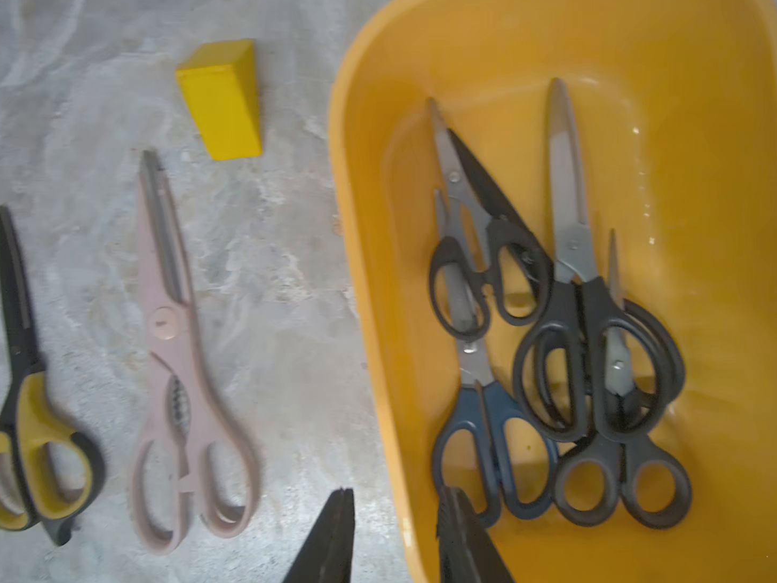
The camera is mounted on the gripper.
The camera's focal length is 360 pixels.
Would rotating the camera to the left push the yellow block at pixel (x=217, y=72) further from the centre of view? no
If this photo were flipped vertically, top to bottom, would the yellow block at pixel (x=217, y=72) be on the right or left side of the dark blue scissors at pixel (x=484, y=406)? left
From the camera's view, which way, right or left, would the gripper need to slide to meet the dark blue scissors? right
